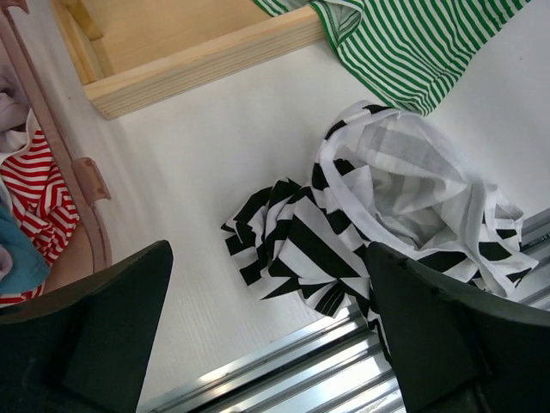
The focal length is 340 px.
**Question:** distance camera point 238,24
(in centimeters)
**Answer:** 40.3

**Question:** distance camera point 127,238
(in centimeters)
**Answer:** 35.7

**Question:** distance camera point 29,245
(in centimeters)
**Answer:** 29.0

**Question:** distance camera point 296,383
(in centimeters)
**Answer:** 34.6

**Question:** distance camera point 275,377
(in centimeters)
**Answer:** 34.7

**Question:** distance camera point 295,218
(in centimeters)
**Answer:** 29.9

